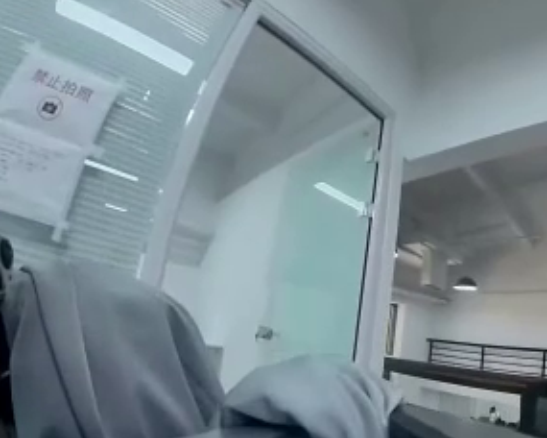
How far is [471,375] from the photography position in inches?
38.65

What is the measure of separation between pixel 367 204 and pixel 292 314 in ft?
2.23

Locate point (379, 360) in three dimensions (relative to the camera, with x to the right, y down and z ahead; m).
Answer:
(0.483, 0.690, 1.234)

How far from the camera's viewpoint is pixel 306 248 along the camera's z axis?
133.0 centimetres

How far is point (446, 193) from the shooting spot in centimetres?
424.3

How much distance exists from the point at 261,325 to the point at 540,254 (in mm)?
6747

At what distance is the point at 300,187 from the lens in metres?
1.36

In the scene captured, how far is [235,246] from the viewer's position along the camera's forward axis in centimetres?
116.8

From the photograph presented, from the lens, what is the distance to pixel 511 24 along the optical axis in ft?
4.10

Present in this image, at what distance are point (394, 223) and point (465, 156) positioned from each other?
1.877 ft

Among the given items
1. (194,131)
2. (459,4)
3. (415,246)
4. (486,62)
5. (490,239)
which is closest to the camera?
(194,131)

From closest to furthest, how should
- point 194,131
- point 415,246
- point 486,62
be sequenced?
point 194,131, point 486,62, point 415,246

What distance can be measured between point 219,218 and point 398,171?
1.01m

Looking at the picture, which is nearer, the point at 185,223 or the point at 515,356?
the point at 185,223

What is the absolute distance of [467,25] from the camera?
61.58 inches

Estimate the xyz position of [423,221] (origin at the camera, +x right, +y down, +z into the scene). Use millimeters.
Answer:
(3069, 2, 5477)

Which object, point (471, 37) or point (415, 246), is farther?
point (415, 246)

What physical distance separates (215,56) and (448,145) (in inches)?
47.45

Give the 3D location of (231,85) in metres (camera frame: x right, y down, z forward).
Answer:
(-0.194, -0.552, 1.228)

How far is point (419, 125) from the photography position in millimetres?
1632

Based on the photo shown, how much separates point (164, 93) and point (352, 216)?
3.287ft

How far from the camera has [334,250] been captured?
140.0 cm

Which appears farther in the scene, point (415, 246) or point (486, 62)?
point (415, 246)
